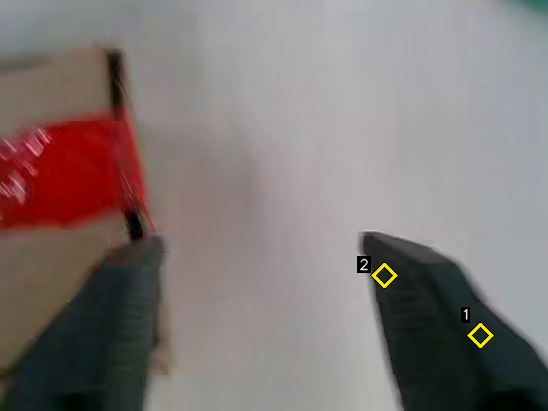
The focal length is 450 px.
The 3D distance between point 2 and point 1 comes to 2.9 cm.
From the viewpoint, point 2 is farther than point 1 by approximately 2.8 cm.
